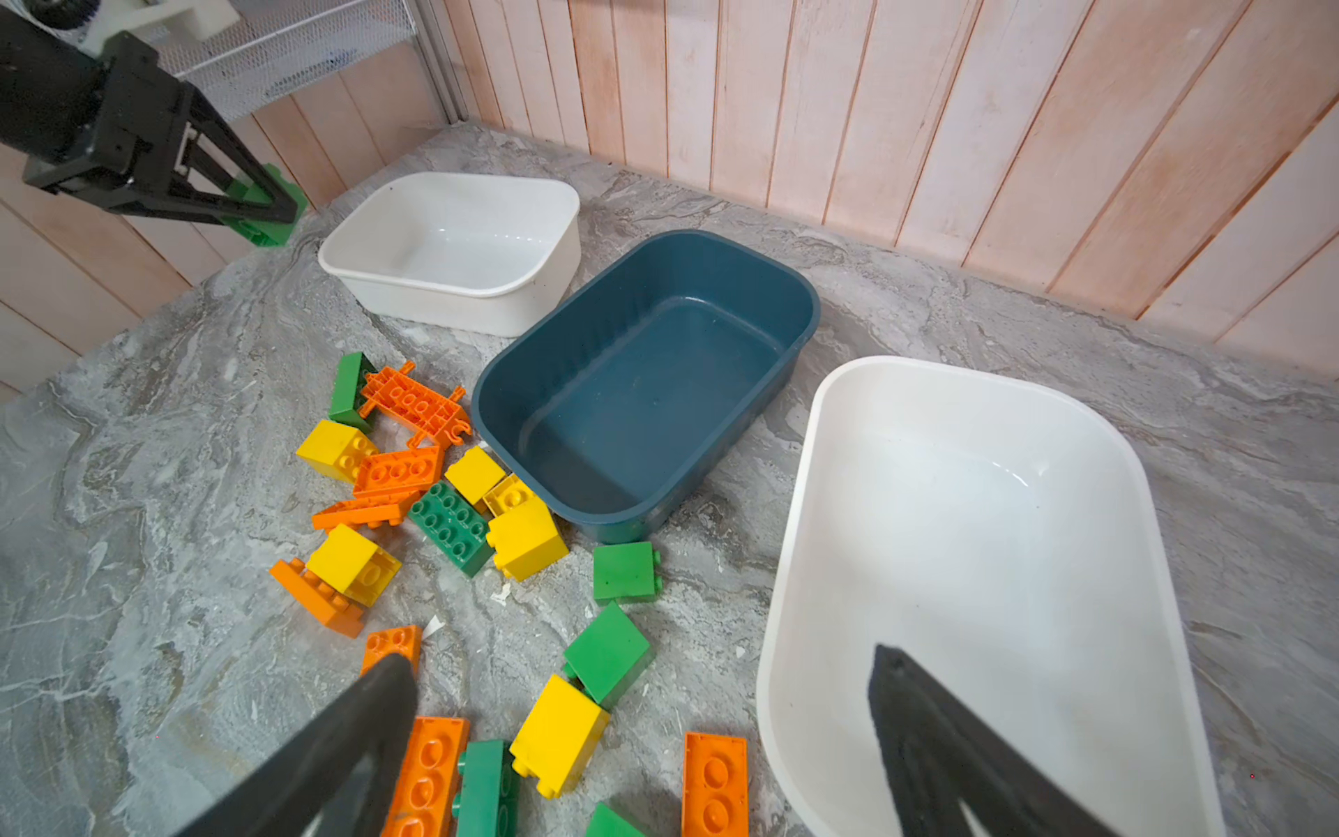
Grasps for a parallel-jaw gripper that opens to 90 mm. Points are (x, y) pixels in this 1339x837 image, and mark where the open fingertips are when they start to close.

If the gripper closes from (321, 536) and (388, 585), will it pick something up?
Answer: Yes

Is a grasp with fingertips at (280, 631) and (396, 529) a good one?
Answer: No

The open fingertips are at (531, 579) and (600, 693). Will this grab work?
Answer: No

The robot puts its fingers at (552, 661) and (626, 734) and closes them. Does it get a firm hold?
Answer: Yes

